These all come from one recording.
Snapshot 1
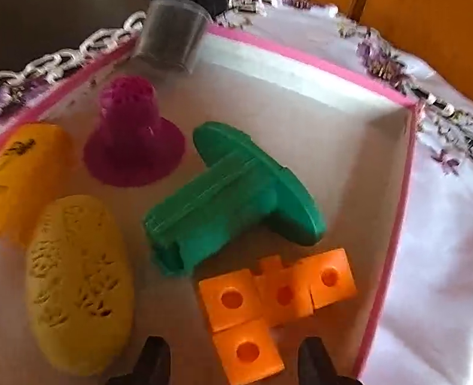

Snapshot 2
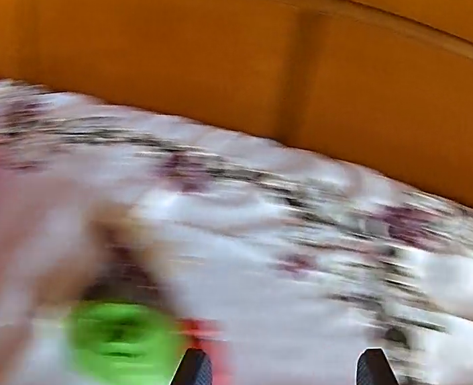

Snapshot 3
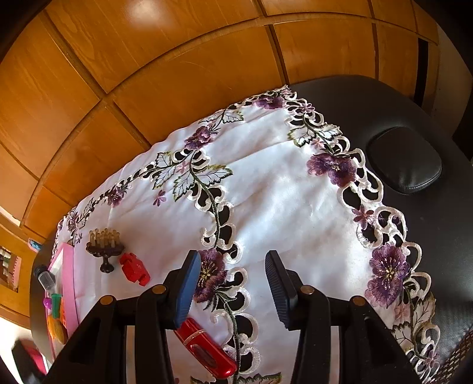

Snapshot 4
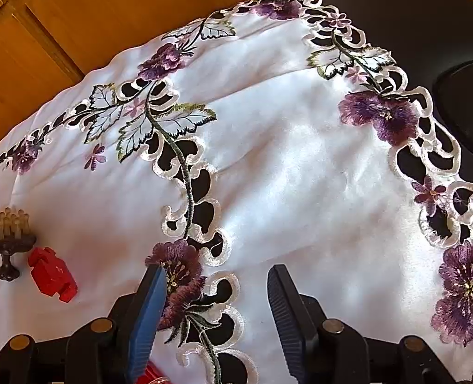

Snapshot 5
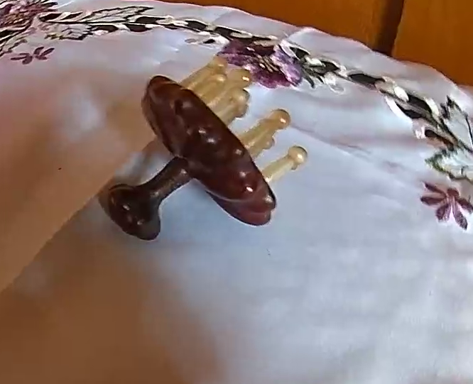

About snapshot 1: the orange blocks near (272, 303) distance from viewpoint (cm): 12.9
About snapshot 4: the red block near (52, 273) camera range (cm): 17.1
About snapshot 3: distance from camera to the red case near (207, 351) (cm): 12.0
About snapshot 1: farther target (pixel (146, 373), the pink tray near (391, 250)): pink tray near (391, 250)
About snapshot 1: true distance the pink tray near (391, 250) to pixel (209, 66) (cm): 18.9
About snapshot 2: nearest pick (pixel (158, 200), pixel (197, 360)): pixel (197, 360)
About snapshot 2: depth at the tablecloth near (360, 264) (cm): 31.7
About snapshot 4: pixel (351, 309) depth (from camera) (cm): 13.6
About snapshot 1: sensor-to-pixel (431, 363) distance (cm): 14.3
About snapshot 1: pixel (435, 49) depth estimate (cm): 36.6
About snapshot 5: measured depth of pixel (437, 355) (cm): 13.9
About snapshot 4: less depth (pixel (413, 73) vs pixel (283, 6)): pixel (413, 73)
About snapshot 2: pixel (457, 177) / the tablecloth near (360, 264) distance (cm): 22.9
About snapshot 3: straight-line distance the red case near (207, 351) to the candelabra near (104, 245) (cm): 20.0
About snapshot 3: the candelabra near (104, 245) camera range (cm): 21.2
